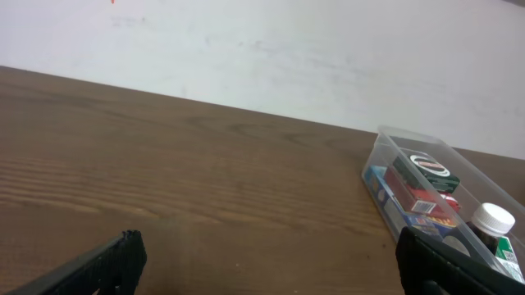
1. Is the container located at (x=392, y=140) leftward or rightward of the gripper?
right
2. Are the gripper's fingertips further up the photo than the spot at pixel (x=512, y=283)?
yes
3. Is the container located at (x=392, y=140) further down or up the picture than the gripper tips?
up
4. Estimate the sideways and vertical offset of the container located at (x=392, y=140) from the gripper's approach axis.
right 199 mm / down 98 mm
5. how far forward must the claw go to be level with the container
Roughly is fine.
approximately 304 mm
